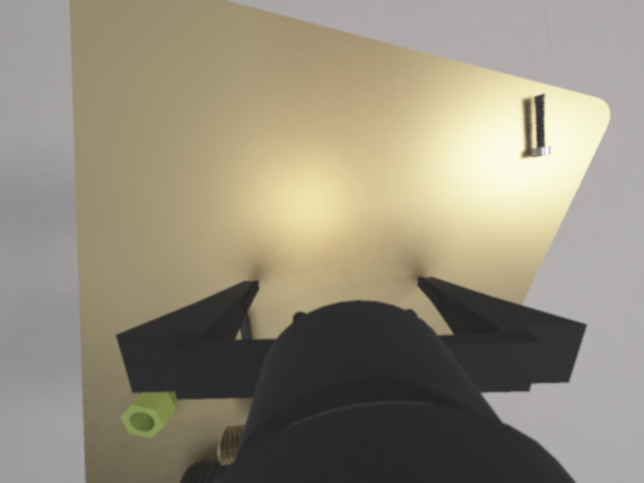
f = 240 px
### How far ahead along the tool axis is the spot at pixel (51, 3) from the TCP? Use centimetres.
0.8 cm.

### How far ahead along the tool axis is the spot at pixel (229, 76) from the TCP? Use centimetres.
0.6 cm.

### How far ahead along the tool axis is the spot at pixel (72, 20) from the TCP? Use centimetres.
0.8 cm.

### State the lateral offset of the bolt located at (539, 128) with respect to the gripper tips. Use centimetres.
10.2 cm right.

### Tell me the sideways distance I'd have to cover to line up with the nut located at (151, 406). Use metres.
0.125 m left.

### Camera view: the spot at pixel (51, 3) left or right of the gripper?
Left.

